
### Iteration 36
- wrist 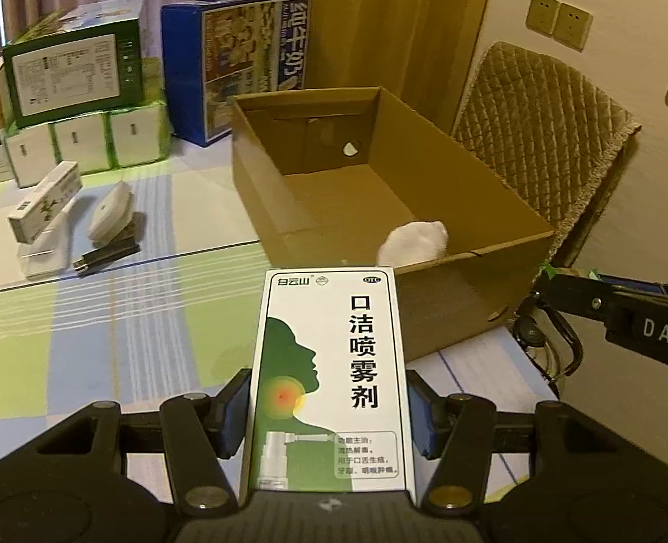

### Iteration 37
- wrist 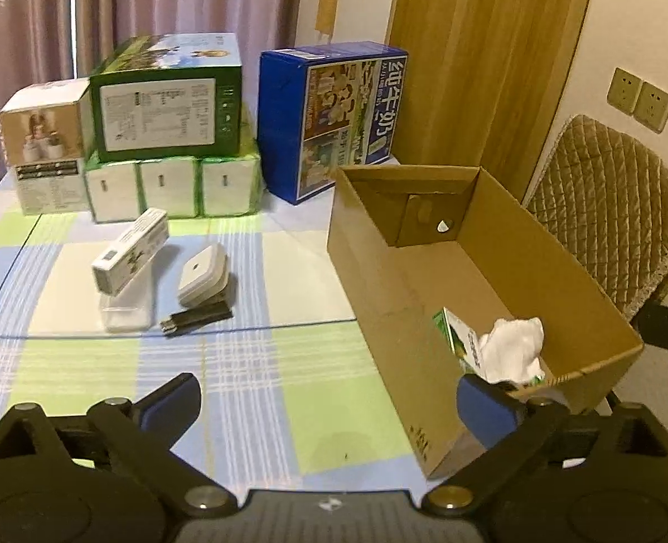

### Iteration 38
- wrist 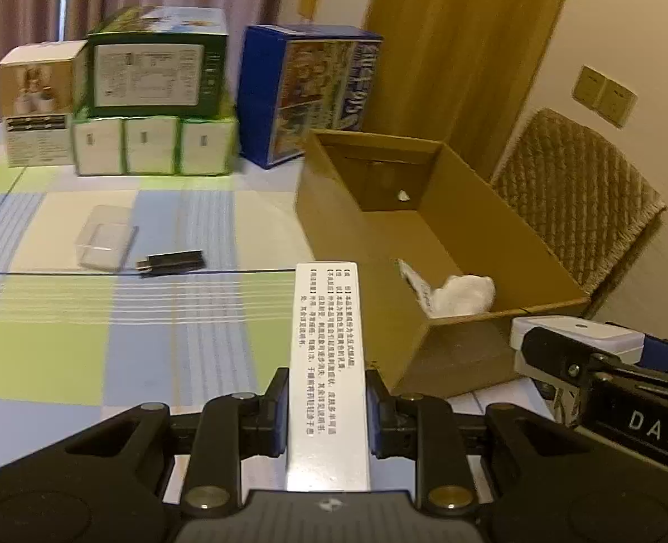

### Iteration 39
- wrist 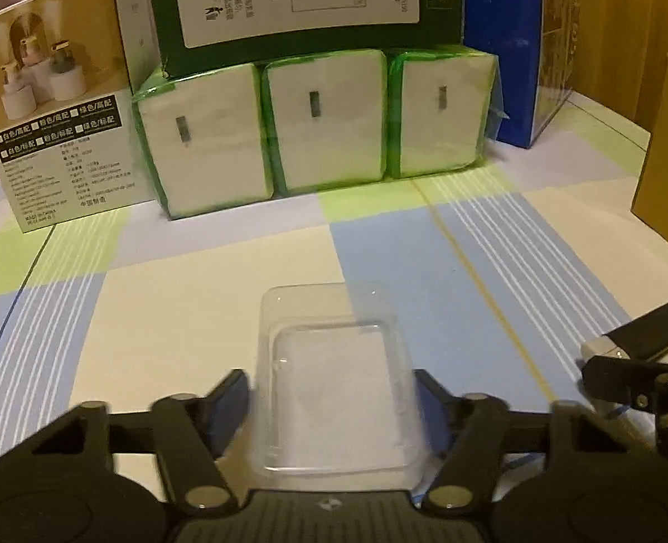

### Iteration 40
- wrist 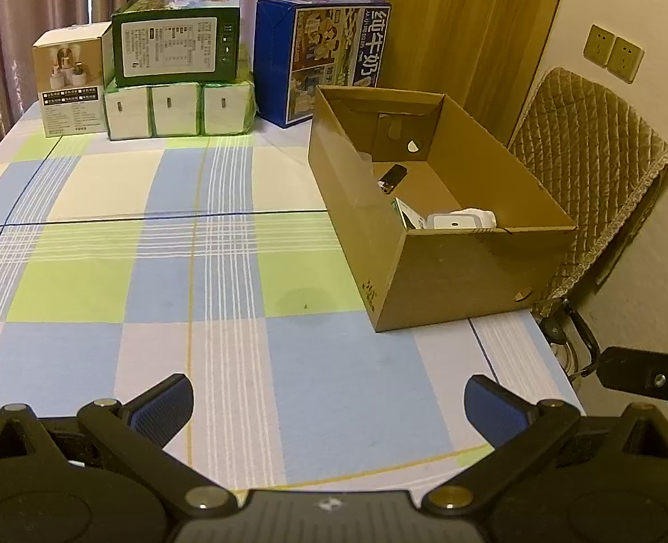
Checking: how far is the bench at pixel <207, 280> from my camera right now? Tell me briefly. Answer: About 44.0 centimetres.
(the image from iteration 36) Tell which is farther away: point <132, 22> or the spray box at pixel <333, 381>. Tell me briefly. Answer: Looks like point <132, 22>.
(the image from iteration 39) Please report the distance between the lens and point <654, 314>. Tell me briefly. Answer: Maybe 16.3 centimetres.
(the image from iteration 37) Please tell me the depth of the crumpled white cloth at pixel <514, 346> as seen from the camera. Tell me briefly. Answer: 40.4 centimetres, roughly.
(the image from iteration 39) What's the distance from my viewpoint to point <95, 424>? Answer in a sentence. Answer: I'd say 7.7 centimetres.
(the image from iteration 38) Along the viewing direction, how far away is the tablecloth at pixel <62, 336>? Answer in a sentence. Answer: Its depth is about 35.1 centimetres.
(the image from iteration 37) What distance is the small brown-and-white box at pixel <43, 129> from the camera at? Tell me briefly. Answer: Somewhere near 45.5 centimetres.
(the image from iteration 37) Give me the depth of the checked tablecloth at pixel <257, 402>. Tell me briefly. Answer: Estimated at 37.9 centimetres.
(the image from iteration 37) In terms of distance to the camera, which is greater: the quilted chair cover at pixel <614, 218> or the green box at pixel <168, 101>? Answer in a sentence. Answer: It would be the quilted chair cover.
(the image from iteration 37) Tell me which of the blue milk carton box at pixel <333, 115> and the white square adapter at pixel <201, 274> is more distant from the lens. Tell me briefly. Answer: The blue milk carton box.
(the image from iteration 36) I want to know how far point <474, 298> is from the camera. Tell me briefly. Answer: Estimated at 34.9 centimetres.
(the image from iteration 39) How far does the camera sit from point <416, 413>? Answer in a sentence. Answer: I'd estimate 15.9 centimetres.
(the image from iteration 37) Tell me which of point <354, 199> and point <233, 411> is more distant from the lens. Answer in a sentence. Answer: Point <354, 199> is further.
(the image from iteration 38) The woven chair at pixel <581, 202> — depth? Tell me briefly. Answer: 78.2 centimetres.
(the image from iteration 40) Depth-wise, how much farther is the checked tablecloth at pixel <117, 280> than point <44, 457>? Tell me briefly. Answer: Roughly 35.9 centimetres farther from the camera.
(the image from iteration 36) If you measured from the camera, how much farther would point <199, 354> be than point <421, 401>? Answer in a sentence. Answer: My estimate is 23.8 centimetres.
